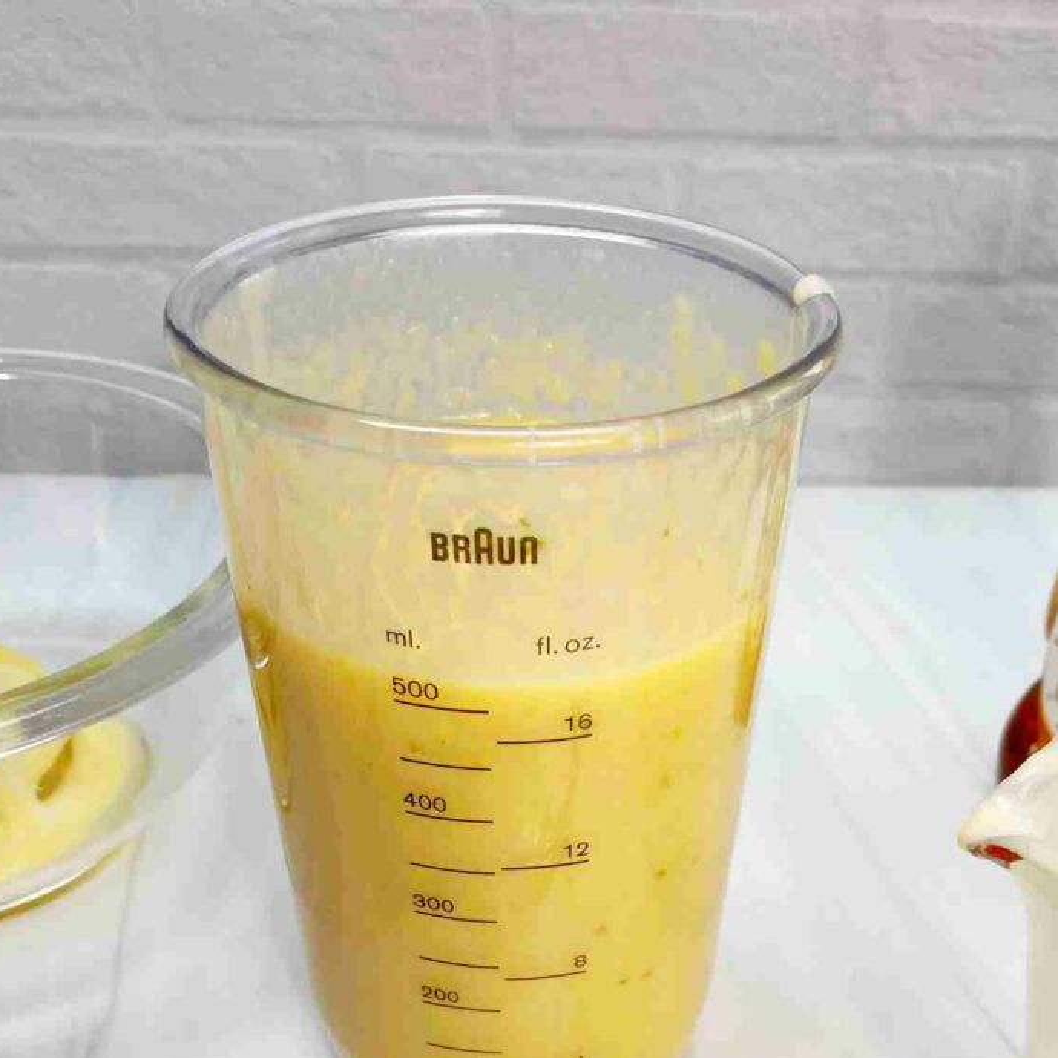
Taking its longest dimension, the cup rim @ x=476, y=434 measures about 10.2 cm.
